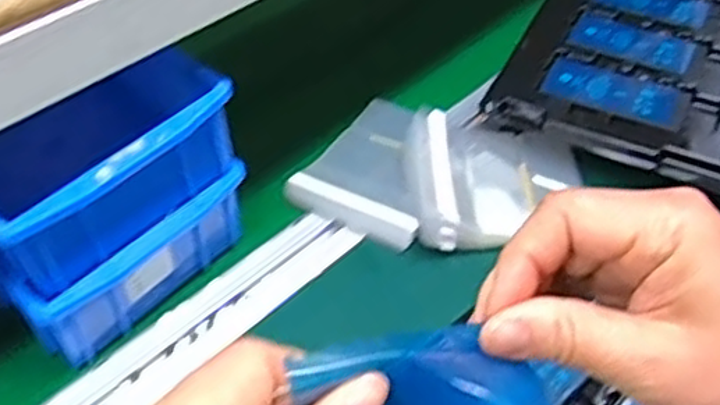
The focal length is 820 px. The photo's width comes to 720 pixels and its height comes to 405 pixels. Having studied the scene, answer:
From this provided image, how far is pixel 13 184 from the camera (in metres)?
0.51

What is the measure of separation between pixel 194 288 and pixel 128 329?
4.7 cm

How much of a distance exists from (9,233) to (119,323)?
0.10 meters

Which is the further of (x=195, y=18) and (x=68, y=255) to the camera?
(x=195, y=18)

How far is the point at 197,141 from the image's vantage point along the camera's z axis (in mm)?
456

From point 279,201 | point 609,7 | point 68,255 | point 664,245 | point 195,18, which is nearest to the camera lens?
point 664,245

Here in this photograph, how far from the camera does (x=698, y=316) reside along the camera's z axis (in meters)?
0.25

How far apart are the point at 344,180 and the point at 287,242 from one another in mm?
66

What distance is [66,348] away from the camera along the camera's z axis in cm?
46.4

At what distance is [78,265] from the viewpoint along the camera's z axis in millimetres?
436

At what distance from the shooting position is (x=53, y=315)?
433 millimetres

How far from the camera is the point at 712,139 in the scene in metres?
0.53

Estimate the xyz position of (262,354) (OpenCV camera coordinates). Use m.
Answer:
(-0.025, 0.040, 0.232)

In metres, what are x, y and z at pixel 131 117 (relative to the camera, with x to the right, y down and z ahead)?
(-0.140, -0.054, 0.523)

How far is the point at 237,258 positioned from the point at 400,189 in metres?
0.11

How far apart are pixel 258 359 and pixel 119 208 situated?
232mm

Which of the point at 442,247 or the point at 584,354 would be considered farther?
the point at 442,247

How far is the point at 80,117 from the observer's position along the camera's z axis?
0.51 metres

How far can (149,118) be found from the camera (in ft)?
1.73

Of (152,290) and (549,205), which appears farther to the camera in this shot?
(152,290)

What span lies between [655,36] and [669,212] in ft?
1.27

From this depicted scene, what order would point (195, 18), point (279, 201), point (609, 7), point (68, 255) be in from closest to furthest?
point (68, 255), point (195, 18), point (279, 201), point (609, 7)

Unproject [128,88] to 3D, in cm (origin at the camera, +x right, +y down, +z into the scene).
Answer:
(-14.2, -7.2, 52.1)
